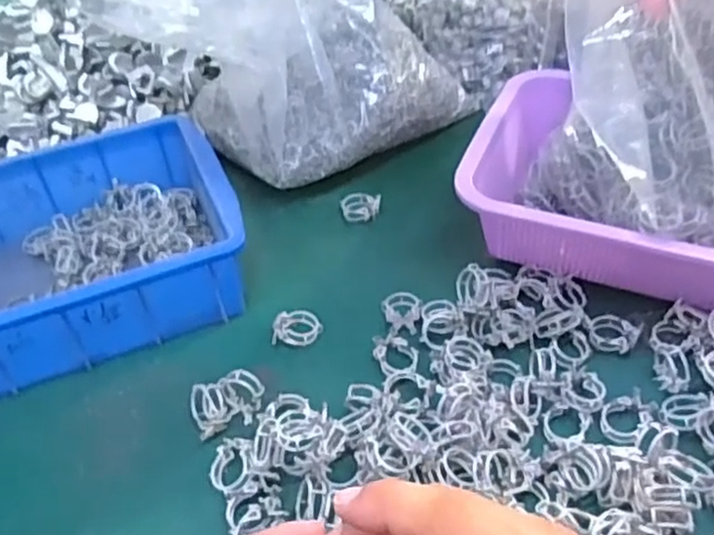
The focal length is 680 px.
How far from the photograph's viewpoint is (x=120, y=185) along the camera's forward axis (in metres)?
0.545

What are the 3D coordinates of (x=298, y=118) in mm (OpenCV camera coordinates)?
(-48, -123, 559)

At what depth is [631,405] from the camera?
15.64 inches

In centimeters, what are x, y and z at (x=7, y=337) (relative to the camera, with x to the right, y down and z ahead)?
(-21.3, 4.2, 41.3)

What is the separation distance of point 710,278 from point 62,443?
1.376 ft

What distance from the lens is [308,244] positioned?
0.533 metres

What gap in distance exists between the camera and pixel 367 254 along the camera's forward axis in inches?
20.37

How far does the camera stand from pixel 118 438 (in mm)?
416

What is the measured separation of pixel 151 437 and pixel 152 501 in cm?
4.2

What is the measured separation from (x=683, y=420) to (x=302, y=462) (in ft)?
0.708

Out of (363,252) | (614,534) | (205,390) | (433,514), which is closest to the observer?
(433,514)

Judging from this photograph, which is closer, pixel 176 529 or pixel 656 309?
pixel 176 529

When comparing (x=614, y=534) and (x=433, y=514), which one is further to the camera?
(x=614, y=534)

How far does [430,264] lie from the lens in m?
0.496

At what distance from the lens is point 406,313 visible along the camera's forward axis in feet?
1.499

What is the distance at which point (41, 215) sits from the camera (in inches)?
20.95

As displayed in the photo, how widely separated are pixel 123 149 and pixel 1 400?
0.211m

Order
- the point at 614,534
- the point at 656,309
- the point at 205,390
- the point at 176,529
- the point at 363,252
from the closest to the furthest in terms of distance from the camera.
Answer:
the point at 614,534 < the point at 176,529 < the point at 205,390 < the point at 656,309 < the point at 363,252

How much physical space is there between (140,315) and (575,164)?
0.311m

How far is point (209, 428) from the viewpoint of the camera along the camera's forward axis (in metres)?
0.404

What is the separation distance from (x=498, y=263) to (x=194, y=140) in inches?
9.71

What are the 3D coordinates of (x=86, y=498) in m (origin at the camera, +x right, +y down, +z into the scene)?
(-0.157, 0.133, 0.392)
